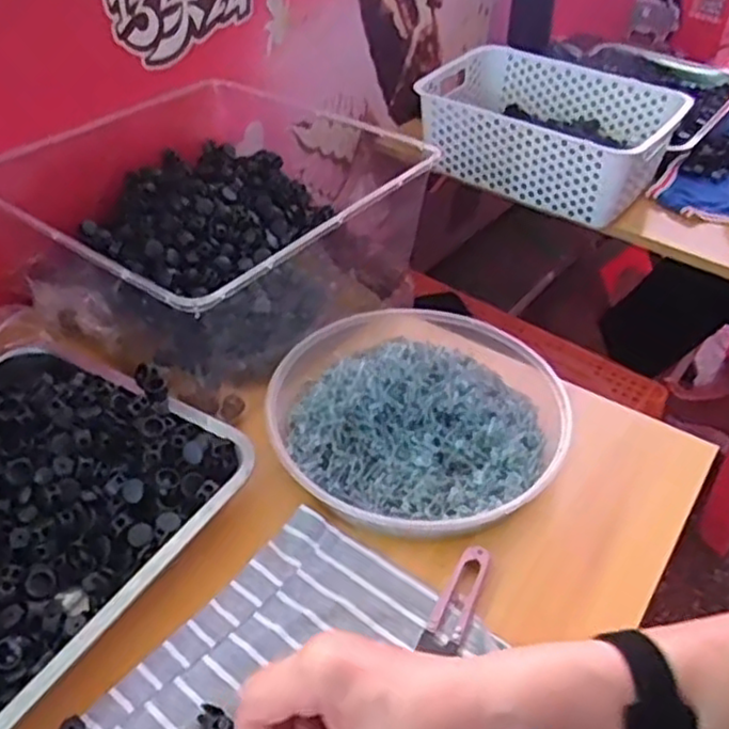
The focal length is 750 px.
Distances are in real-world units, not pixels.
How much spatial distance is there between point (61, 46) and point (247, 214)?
0.683 ft

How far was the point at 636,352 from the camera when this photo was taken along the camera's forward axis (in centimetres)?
123.8

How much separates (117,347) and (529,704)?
43.6cm

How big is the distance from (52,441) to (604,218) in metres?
0.673

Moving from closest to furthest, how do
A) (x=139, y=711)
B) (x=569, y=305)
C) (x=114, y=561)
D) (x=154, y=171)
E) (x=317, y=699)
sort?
1. (x=317, y=699)
2. (x=139, y=711)
3. (x=114, y=561)
4. (x=154, y=171)
5. (x=569, y=305)

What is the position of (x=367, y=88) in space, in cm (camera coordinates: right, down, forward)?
(0.5, -37.8, 102.0)

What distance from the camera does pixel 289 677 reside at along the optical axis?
1.132 ft

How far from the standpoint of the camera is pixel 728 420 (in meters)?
1.268

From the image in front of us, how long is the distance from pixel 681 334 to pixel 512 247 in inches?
21.47

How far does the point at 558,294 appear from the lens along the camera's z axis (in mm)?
1357

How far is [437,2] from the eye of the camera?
1062 millimetres

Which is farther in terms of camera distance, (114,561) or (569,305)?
(569,305)

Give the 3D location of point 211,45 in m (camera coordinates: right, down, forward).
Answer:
(-0.157, -0.330, 0.773)

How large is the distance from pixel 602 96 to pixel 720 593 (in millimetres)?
760

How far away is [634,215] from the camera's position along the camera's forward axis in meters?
0.896

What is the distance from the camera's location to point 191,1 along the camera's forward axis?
727 mm

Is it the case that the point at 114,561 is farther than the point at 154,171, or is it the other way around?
the point at 154,171

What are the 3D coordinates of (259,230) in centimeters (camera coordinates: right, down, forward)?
(-9.8, -12.7, 70.7)

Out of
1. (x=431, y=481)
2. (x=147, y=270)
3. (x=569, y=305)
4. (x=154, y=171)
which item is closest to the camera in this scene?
(x=431, y=481)

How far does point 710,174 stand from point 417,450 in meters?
0.702

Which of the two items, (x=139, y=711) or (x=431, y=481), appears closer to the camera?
(x=139, y=711)

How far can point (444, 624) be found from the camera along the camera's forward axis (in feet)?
1.557

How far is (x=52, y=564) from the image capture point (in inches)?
19.08
